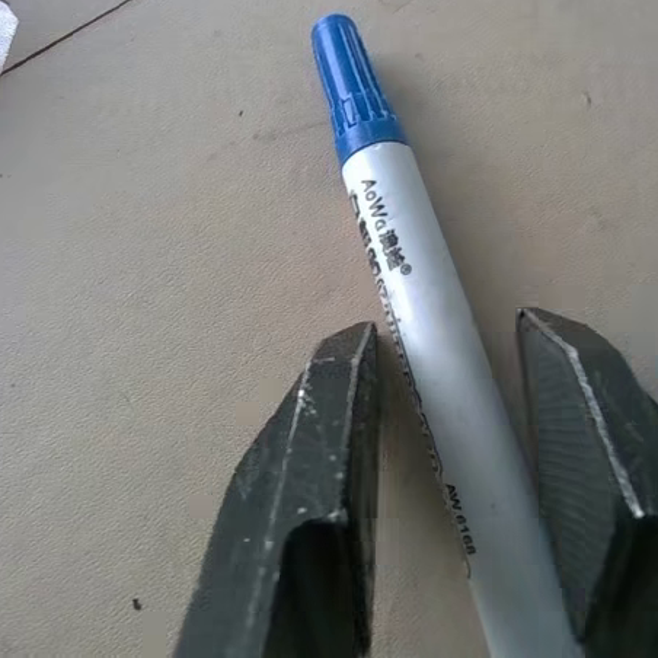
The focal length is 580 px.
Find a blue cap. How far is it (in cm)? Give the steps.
Location: (364, 120)
Edges: (327, 16), (370, 144)
Size in pixels = sqrt((370 - 327)**2 + (144 - 16)**2) = 135 px
True size ~ 2.9 cm
Depth = focal length * true size / size in pixels = 580 * 2.9 / 135 = 12.5 cm
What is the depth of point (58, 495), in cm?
9.5
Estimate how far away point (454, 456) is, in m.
0.10
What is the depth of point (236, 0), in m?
0.13
